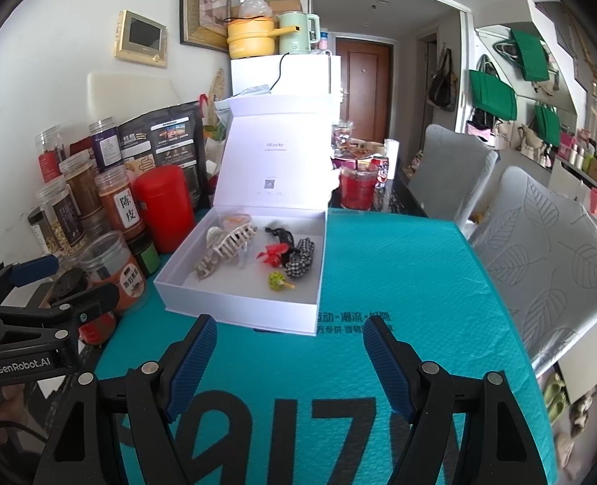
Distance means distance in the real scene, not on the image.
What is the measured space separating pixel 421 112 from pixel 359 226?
3017 millimetres

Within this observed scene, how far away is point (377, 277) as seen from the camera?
0.376 meters

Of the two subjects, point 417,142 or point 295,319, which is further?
point 417,142

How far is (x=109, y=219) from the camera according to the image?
1.023 ft

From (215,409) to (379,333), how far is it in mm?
216

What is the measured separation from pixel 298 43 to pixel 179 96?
0.615 m

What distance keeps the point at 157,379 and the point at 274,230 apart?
38.5 centimetres

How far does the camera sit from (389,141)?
2.288ft

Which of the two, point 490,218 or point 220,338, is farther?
point 490,218

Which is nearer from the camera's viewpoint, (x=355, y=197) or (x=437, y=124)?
(x=355, y=197)

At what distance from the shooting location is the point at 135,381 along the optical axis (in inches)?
2.34

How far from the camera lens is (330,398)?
0.730 feet

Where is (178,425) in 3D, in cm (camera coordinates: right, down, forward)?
(-12.8, 19.6, 18.3)

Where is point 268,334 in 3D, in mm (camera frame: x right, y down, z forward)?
(-37, 117, 293)

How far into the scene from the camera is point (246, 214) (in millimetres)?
462

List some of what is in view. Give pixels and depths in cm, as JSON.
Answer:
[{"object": "red drink cup", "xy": [357, 188], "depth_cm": 51.8}]

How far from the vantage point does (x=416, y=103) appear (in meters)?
2.502

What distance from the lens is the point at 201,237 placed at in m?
0.418
